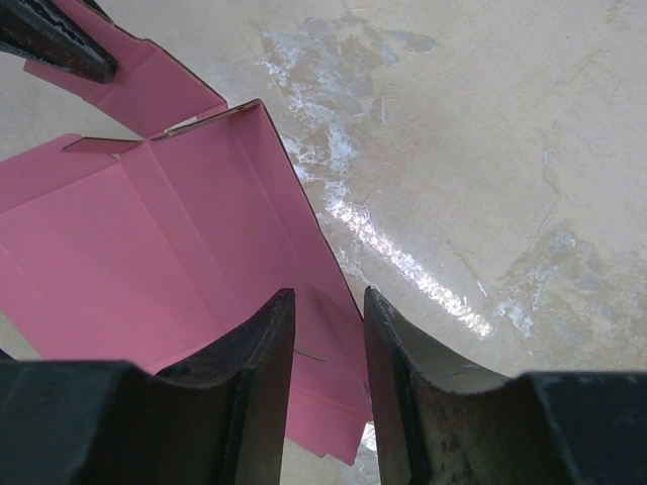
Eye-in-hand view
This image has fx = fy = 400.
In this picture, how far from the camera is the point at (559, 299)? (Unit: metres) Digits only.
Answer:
0.263
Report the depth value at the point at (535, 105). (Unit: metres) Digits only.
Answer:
0.267
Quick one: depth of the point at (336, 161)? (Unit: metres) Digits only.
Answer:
0.262
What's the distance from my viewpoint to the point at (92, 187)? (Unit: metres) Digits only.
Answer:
0.233
